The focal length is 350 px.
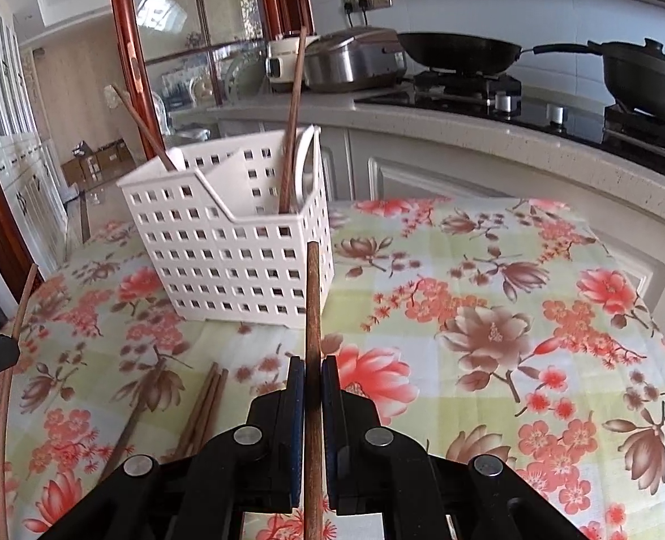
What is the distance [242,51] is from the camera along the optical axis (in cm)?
137.7

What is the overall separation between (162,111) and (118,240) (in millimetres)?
1036

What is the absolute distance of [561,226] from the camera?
1.290ft

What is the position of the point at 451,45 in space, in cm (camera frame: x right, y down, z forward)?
(25.6, -47.0, 59.3)

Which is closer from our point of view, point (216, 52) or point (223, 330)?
point (223, 330)

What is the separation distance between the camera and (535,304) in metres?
0.284

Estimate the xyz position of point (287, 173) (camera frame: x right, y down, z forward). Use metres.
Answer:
(-0.035, -0.077, 0.268)

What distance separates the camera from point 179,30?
1132mm

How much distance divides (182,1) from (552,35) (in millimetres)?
1408

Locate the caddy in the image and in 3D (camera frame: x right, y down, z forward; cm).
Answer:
(230, 249), at (-7.5, -1.5, 25.2)

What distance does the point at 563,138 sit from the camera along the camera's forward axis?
42.5 centimetres

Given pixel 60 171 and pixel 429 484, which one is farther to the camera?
pixel 60 171

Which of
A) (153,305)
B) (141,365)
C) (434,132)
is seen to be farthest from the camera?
(434,132)

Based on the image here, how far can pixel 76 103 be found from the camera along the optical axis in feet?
12.879

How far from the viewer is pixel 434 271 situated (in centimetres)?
34.1

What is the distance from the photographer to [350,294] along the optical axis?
32.6 centimetres

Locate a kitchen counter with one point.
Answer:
[423,119]

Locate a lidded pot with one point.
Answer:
(655,80)

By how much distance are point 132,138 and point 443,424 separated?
263.5cm

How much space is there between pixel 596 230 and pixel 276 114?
32.50 inches
